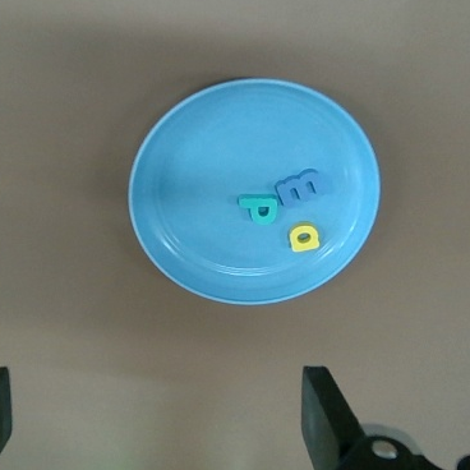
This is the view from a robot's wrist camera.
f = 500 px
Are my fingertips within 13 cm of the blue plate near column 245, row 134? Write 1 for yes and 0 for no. 0
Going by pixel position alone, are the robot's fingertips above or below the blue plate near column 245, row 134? below
